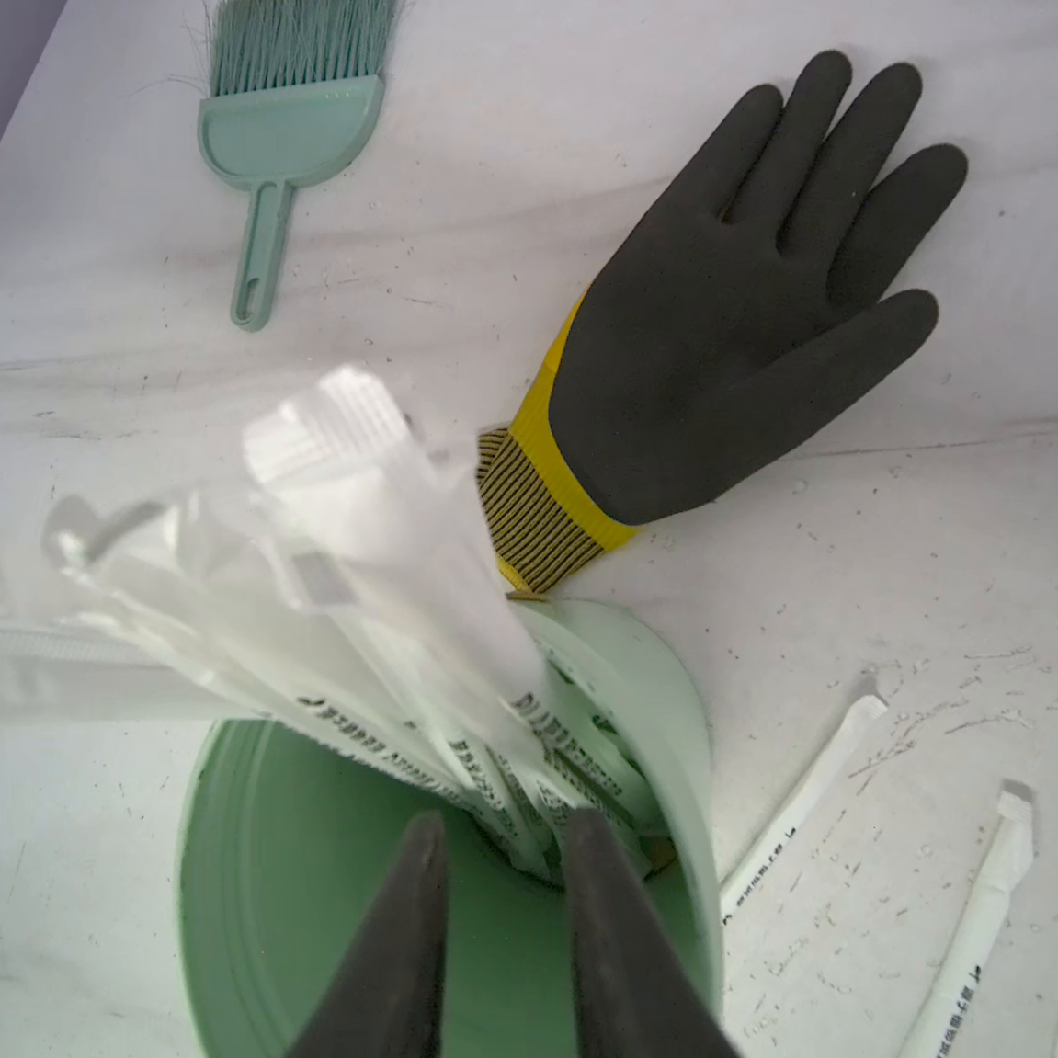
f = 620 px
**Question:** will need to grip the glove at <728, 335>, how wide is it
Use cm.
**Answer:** 11 cm

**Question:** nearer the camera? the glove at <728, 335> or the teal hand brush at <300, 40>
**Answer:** the glove

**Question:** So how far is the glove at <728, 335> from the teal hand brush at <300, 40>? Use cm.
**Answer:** 29 cm

